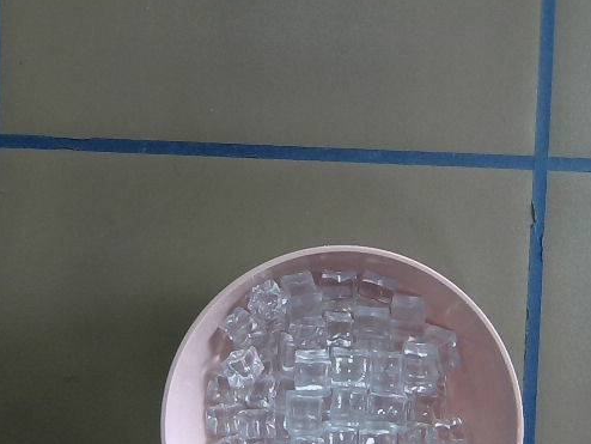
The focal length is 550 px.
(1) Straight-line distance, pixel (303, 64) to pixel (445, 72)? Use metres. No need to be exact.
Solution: Approx. 0.10 m.
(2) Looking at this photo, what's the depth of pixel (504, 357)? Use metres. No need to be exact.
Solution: Approx. 0.30 m.
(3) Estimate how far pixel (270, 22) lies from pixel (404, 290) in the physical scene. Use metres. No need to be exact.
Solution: Approx. 0.22 m.
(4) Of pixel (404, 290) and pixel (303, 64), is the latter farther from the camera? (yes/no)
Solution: Yes.
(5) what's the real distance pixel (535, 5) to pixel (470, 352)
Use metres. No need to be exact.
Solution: Approx. 0.26 m.
